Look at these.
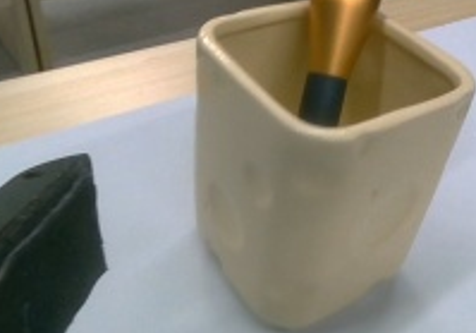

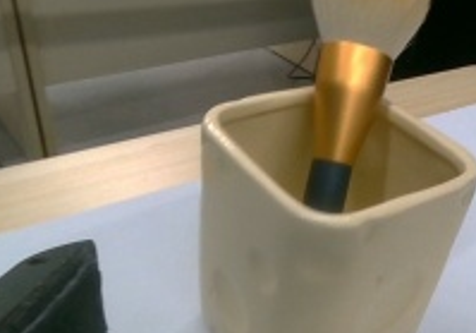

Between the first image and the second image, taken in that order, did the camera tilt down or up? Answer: up
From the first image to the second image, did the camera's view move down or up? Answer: up
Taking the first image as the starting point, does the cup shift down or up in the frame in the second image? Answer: down
